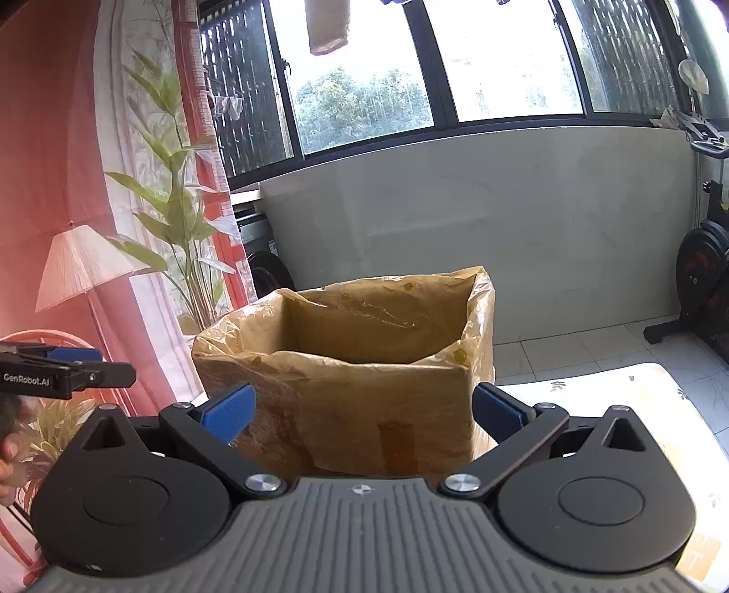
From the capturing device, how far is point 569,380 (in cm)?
48.0

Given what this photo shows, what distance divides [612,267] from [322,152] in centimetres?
151.1

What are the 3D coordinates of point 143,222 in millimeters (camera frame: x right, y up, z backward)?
(-467, 170, -603)

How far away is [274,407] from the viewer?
29.5 cm

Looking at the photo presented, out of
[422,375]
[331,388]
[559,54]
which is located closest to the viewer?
[422,375]

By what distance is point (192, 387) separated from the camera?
708mm

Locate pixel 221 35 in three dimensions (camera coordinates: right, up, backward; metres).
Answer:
(-0.838, 1.578, -1.419)

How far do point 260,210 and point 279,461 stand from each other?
55.13 inches

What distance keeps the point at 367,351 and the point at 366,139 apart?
1330mm

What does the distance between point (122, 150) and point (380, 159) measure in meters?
1.063

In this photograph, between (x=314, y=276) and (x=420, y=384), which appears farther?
(x=314, y=276)

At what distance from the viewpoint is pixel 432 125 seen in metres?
1.399

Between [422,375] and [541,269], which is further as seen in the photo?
[541,269]

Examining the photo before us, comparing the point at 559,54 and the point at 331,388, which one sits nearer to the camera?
the point at 331,388

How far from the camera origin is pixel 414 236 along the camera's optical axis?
1.466 metres

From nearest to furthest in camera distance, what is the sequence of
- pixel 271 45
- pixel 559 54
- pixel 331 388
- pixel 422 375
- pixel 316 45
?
pixel 422 375, pixel 331 388, pixel 316 45, pixel 559 54, pixel 271 45

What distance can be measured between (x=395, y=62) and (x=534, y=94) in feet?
2.215

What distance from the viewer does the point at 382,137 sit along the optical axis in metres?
1.462

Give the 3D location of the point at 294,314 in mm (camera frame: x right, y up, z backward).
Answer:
(-99, -17, -487)

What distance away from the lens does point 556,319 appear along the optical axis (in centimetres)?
145.9

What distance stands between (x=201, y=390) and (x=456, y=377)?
0.704m

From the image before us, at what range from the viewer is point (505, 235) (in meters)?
1.373

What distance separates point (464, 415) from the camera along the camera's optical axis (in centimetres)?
22.4
